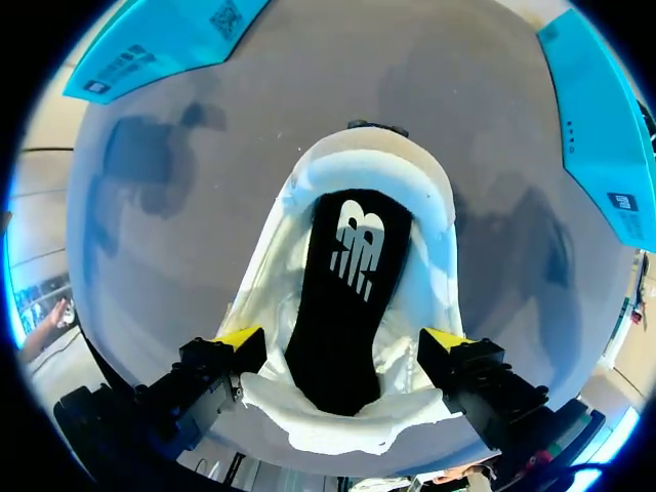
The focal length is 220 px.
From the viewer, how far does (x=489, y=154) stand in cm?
14.9

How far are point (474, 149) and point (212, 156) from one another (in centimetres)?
23.5

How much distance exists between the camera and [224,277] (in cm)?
17.9

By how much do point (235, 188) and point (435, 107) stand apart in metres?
0.19

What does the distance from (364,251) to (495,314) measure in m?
0.17

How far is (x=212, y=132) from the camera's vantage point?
15.3 cm

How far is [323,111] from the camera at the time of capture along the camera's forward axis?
0.15 meters

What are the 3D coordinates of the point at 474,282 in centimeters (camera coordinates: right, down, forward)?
(12.3, 2.8, 17.4)

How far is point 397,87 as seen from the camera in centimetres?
14.2

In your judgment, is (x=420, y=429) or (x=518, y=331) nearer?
(x=518, y=331)

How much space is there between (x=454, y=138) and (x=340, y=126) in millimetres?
98

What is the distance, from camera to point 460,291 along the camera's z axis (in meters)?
0.18

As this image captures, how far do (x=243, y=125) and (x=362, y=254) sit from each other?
152 mm

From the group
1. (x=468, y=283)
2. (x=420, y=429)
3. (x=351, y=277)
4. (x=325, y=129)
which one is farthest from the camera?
(x=420, y=429)

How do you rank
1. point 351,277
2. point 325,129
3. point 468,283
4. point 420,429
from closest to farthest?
point 351,277, point 325,129, point 468,283, point 420,429

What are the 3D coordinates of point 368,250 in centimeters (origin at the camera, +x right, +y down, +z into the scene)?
(1.5, -0.1, 12.6)

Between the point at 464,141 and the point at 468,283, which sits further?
the point at 468,283

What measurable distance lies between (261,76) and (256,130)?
0.06 m

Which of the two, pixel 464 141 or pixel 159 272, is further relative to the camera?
pixel 159 272

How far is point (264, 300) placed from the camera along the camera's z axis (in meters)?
0.10

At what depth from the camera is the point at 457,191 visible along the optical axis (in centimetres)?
15.8

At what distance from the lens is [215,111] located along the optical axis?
5.83 inches

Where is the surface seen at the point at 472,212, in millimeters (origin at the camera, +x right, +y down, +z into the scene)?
(112, -34, 161)
